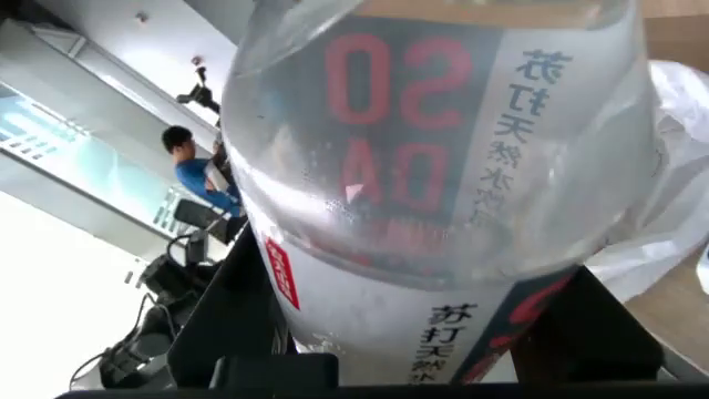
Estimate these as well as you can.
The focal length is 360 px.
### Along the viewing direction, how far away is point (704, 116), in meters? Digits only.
0.44

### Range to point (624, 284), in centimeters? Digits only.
42

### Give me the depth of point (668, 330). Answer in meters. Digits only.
0.40

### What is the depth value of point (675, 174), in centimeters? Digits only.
44

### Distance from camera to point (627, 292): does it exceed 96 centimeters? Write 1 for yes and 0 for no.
0

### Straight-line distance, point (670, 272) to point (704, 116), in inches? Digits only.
8

